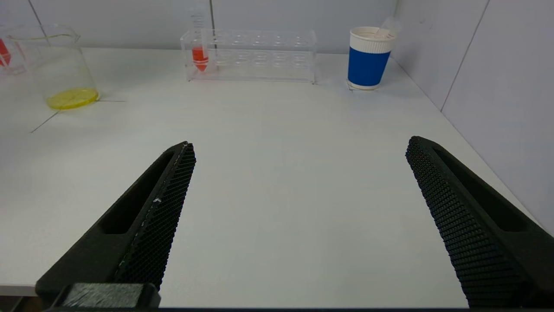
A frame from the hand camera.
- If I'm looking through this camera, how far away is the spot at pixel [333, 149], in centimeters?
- Close to 36.4 cm.
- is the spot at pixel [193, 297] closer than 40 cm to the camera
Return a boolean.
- true
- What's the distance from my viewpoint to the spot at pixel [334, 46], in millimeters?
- The camera is 668 mm from the spot at pixel [334, 46].
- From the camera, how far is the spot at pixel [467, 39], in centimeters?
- Around 39.0 cm.
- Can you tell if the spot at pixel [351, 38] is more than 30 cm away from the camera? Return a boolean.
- true
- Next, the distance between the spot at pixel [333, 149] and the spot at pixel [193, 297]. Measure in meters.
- approx 0.235 m
